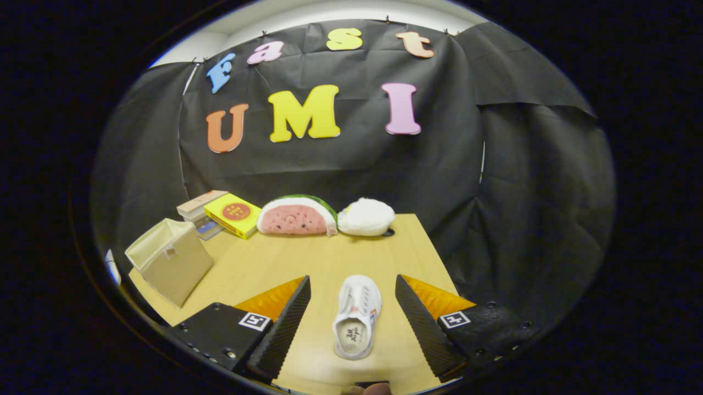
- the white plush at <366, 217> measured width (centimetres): 19.3
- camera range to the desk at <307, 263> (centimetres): 45.8
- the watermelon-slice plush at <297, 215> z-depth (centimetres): 57.4
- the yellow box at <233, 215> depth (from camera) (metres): 0.583
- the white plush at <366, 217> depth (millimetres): 563
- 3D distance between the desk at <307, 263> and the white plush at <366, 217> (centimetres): 24.5
